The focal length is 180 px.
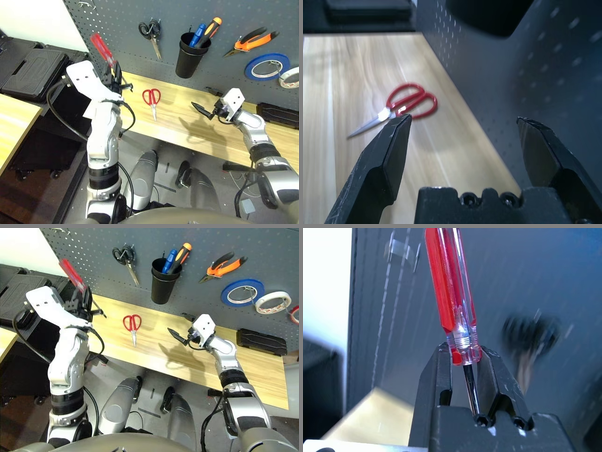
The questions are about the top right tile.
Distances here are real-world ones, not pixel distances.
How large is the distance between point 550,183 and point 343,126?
0.977 ft

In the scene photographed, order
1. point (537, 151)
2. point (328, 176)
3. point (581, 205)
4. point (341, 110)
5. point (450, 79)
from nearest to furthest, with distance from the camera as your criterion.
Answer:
point (581, 205) < point (537, 151) < point (328, 176) < point (341, 110) < point (450, 79)

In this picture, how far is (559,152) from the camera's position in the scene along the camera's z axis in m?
0.084

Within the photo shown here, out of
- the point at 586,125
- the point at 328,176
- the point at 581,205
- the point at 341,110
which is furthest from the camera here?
the point at 341,110

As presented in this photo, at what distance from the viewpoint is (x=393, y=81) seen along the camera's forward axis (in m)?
0.385

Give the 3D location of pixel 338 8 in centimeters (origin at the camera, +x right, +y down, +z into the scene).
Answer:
(-40.7, -37.7, 67.9)

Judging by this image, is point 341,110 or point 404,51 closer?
point 341,110

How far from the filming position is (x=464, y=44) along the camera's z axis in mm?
336

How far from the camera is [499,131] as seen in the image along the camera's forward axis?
0.964 ft

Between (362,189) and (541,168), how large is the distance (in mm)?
82

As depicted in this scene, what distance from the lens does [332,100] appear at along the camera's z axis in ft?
1.057

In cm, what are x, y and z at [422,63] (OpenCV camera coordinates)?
(-6.4, -11.3, 44.7)

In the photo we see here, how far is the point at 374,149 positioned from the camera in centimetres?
8.8

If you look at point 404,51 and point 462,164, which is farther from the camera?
point 404,51

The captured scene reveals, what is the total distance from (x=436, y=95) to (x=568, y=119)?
0.807ft

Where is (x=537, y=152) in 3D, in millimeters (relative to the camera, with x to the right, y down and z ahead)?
(47, 22, 97)

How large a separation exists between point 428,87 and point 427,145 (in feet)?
0.461

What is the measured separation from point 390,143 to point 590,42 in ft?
0.591

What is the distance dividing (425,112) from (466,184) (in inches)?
5.70

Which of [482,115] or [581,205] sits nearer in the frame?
[581,205]

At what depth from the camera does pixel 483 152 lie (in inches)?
11.94

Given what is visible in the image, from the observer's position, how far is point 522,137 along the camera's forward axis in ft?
0.381

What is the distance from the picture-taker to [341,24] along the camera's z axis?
27.96 inches
